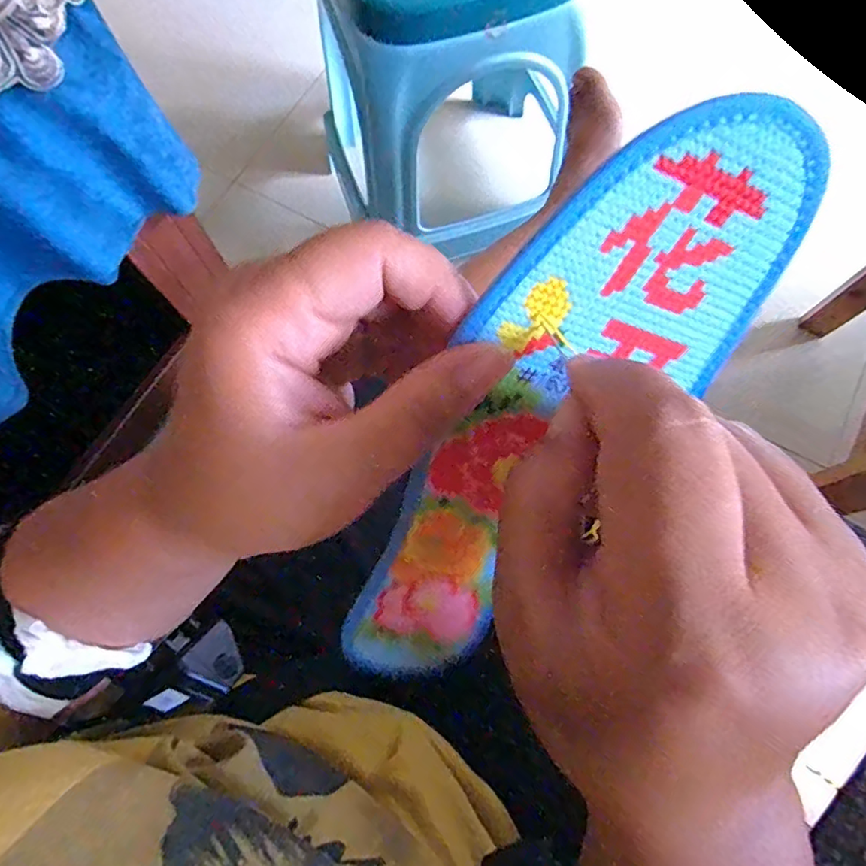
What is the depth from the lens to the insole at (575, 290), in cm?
18.5
